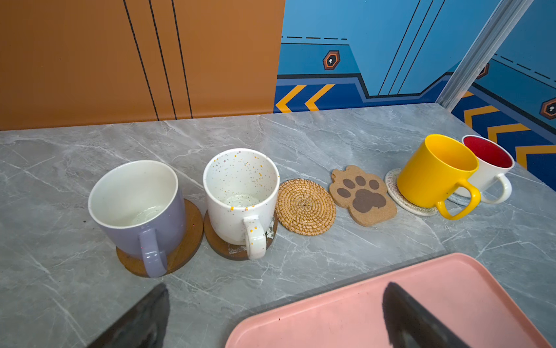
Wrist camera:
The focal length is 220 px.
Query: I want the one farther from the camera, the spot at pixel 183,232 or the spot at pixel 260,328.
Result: The spot at pixel 183,232 is deeper.
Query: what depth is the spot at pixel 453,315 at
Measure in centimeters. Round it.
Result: Somewhere near 29 cm.
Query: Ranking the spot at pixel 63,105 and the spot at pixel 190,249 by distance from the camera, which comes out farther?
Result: Looks like the spot at pixel 63,105.
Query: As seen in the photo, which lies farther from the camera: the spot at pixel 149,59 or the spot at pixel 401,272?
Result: My answer is the spot at pixel 149,59.
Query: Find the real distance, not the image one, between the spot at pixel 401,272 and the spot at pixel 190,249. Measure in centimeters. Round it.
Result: 29 cm
